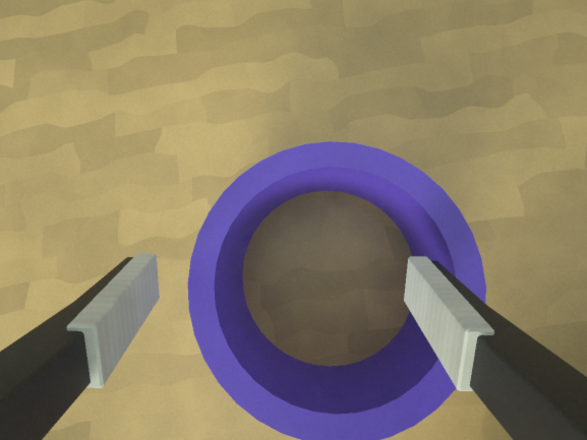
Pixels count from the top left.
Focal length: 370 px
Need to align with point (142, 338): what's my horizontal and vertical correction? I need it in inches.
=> 2.5 in to the left and 2.0 in down
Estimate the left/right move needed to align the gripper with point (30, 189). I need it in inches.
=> 4.8 in to the left
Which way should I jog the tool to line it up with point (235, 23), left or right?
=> left
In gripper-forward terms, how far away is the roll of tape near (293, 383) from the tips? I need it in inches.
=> approximately 0.2 in
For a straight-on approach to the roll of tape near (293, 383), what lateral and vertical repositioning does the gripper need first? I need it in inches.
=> 0.1 in to the right and 1.7 in down
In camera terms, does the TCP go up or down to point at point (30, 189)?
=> up
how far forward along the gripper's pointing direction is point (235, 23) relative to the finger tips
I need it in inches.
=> approximately 3.8 in
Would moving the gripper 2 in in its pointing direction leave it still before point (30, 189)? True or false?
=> true
